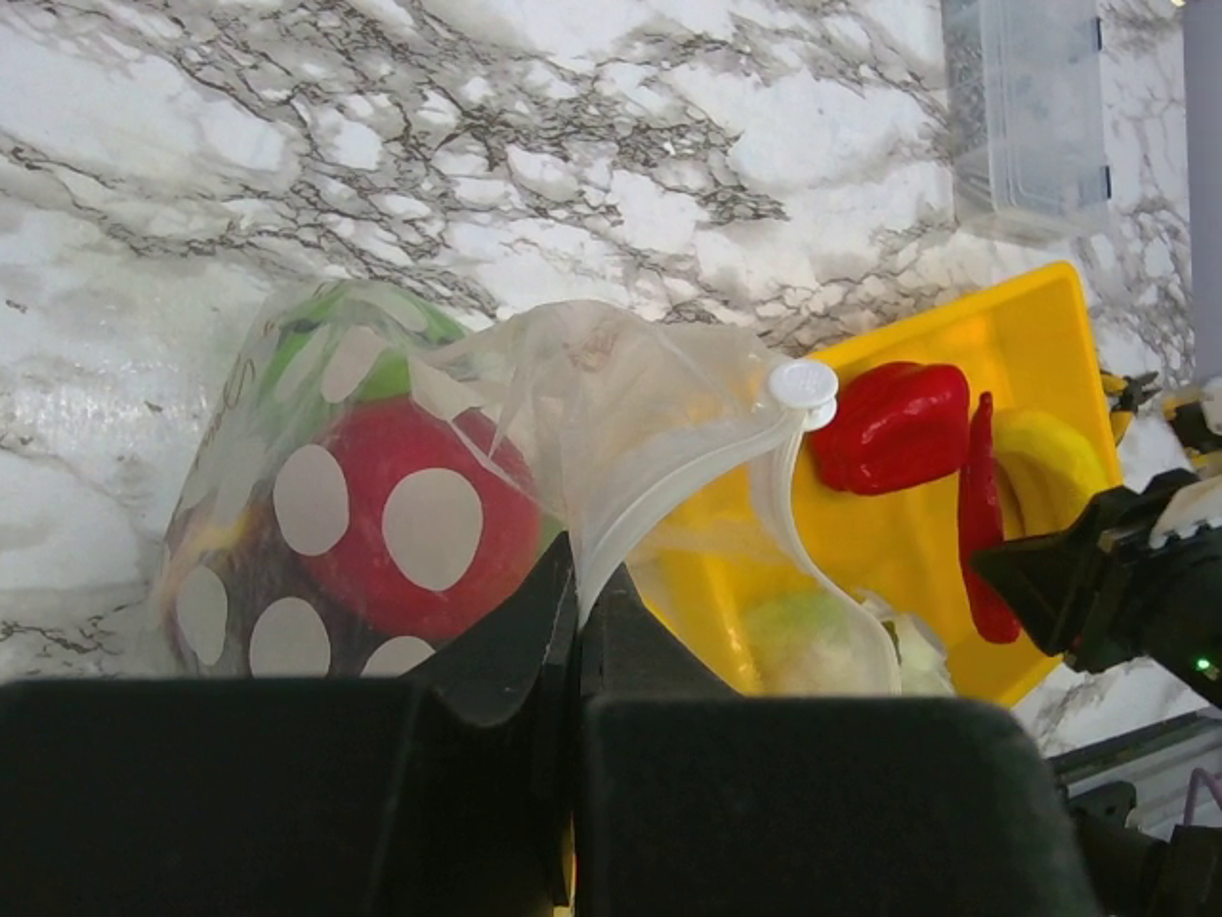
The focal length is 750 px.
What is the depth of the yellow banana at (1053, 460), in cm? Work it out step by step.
Physical span ≈ 6.4 cm
Edges: (1007, 479), (1091, 446)
Apparent span = sqrt((1091 - 1007)^2 + (479 - 446)^2) = 90 px
Distance = focal length * physical span / apparent span = 750 * 6.4 / 90 = 53.3 cm
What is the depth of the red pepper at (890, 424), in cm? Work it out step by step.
Physical span ≈ 7.7 cm
Edges: (890, 363), (890, 491)
Apparent span = 491 - 363 = 128 px
Distance = focal length * physical span / apparent span = 750 * 7.7 / 128 = 45.1 cm
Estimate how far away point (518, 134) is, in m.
0.37
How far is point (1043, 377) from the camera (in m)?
0.54
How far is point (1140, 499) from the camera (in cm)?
35.6
